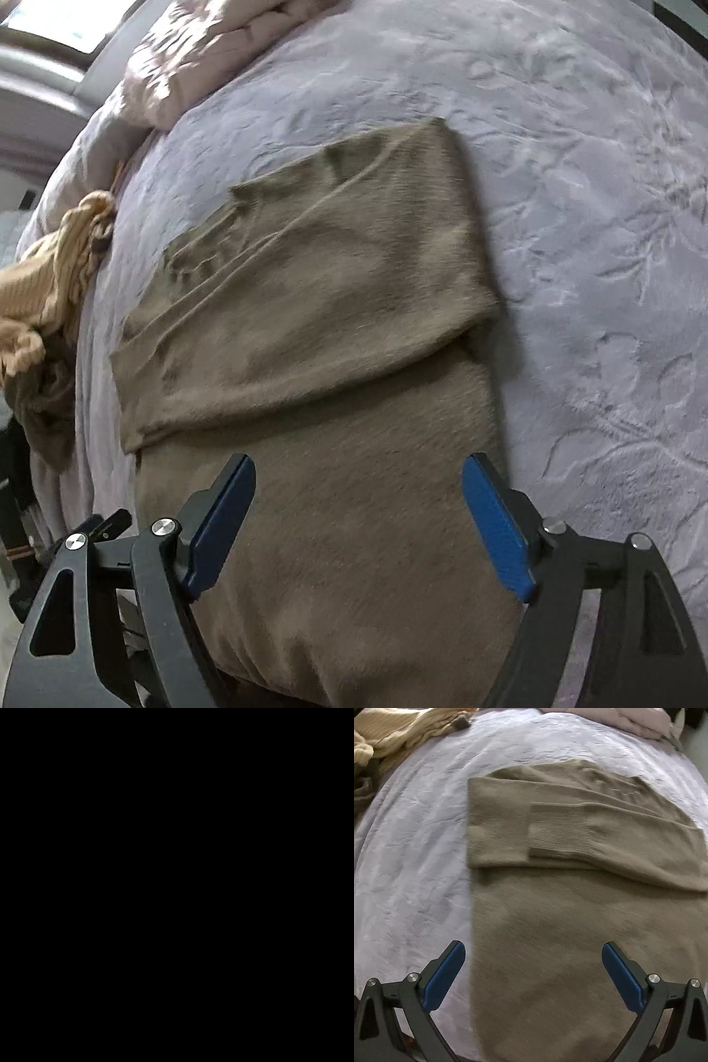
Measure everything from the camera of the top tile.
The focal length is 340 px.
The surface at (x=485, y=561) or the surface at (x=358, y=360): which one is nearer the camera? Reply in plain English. The surface at (x=485, y=561) is nearer.
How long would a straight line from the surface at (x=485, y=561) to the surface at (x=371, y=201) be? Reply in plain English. Estimated: 22.4 cm.
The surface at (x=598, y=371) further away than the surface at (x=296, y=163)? No.
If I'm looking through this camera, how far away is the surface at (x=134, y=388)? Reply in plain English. Estimated at 33.9 cm.
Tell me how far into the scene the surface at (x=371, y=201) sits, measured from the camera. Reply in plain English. Close to 20.7 cm.
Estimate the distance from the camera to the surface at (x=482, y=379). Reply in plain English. That's 15.4 cm.
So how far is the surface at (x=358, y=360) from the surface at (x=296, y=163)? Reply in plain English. Roughly 18.4 cm.
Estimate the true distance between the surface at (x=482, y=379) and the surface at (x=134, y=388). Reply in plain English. ~37.5 cm
